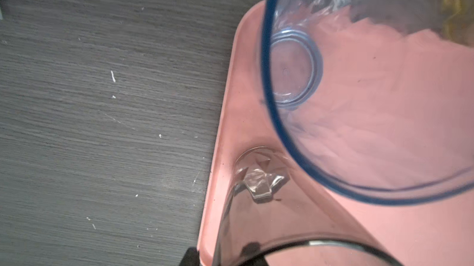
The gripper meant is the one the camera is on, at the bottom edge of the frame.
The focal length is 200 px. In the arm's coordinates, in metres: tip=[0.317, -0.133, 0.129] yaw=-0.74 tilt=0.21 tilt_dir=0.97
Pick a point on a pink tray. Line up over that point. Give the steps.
Pink tray: at (441, 237)
Going straight down, the gripper lands at: (220, 261)
Error right in the image ≈ 0.247 m
Error up in the image ≈ -0.079 m (measured in the arm's xy plane; from this camera angle, the point appears above the landing spot)
Image right, in the arm's axes = (cos(yaw), sin(yaw)) = (cos(-0.74), sin(-0.74)) = (0.738, -0.674)
Image up, in the arm's axes = (-sin(yaw), cos(yaw)) = (0.674, 0.738)
Move = error right × image right + error up × image up = 0.247 × (0.738, -0.674) + (-0.079) × (0.674, 0.738) = (0.129, -0.225) m
Target = tip + move = (0.317, -0.133) + (0.129, -0.225) = (0.446, -0.358) m
Distance to move = √(0.129² + (-0.225)²) = 0.259 m
Lined up to begin with (within 0.02 m)? 0.259 ≥ 0.02, so no
